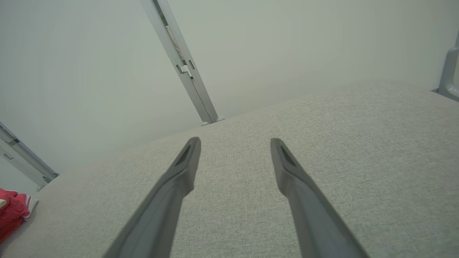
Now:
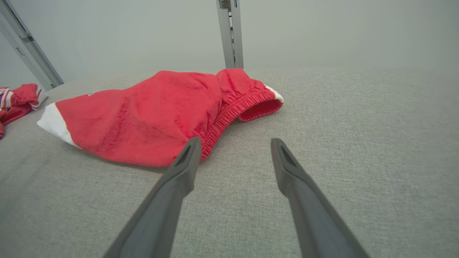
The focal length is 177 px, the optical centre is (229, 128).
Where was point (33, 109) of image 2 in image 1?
[25, 220]
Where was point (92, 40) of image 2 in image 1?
[74, 128]
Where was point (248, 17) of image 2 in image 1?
[207, 74]
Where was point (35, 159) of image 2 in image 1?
out of view
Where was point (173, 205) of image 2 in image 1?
on the gripper
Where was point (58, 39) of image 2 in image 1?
[43, 135]
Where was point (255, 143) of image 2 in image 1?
[223, 213]
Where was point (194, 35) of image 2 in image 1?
[165, 101]
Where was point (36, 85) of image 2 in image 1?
[24, 195]
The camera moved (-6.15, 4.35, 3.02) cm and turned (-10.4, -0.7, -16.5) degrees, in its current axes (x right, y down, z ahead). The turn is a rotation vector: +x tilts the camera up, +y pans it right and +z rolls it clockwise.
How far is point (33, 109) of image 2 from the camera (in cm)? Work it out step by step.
Same point in image 1: (25, 220)
Lens distortion: too large to triangulate
Depth ≈ 38.2 cm
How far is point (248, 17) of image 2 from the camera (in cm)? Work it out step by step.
Same point in image 1: (207, 74)
Lens distortion: small
With the camera's turn undone = (207, 74) rotated by (10.4, 0.7, 16.5) degrees = (230, 33)
Parallax in x = 230 - 248 = -18 px
Pixels from centre = 230 - 229 = 1 px
Depth = (focal length * move right - pixels from centre * move ahead) / parallax = (177 * (-6.15) - 1 * 3.02) / (-18) = (-1088.55 - 3.02) / (-18) = -1091.57 / (-18) = 60.6 cm
